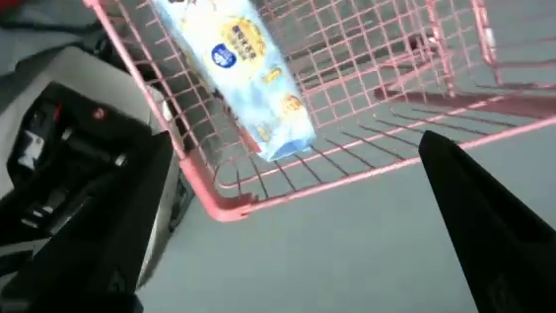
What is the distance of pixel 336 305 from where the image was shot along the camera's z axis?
1267 mm

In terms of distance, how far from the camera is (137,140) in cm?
81.8

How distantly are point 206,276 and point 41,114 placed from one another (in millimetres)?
751

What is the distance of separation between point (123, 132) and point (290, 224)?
1.984ft

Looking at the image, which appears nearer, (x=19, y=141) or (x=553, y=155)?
(x=19, y=141)

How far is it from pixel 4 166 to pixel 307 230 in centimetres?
89.7

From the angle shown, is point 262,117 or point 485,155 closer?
point 262,117

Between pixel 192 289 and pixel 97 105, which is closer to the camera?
pixel 97 105

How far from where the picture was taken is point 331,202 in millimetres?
1084

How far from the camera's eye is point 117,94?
785mm

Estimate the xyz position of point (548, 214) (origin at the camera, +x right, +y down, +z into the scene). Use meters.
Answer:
(0.986, 0.212, 1.198)

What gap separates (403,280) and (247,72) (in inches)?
46.87

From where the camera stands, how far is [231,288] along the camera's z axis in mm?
1207

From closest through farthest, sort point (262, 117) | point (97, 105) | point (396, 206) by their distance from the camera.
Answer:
point (262, 117), point (97, 105), point (396, 206)

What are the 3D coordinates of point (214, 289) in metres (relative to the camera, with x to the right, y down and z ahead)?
(-0.241, 0.502, 1.205)

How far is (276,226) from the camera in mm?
1109

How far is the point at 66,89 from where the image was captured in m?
0.777

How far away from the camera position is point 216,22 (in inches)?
11.72

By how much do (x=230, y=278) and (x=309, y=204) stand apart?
0.418 meters

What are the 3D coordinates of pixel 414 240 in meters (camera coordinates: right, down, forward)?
(0.484, 0.299, 1.158)

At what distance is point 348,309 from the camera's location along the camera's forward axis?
50.28 inches

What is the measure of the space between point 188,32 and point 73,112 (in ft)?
2.168

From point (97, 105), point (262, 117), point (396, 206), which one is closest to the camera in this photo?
point (262, 117)
